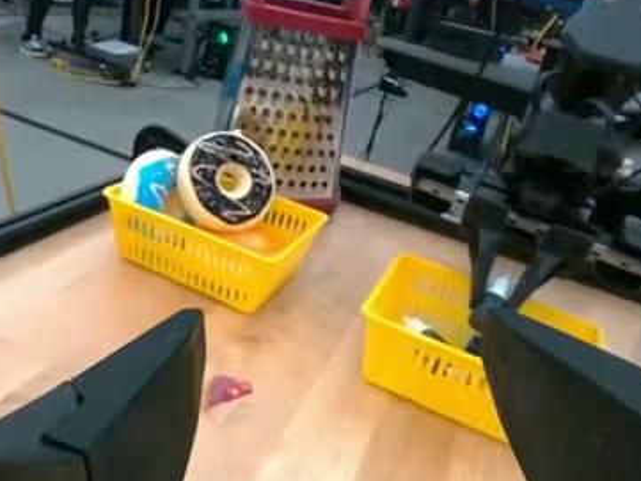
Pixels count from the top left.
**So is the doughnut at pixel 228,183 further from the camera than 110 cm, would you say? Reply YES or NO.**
NO

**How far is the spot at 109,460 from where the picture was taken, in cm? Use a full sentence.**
In camera coordinates, the spot at 109,460 has a depth of 6 cm.

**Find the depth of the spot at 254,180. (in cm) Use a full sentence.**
Measured from the camera, the spot at 254,180 is 47 cm away.

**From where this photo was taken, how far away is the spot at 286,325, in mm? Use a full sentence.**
The camera sees the spot at 286,325 at a depth of 428 mm.

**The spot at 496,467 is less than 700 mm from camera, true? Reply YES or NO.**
YES

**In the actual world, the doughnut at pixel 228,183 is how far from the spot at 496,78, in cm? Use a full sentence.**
Measured point to point, the doughnut at pixel 228,183 and the spot at 496,78 are 72 cm apart.

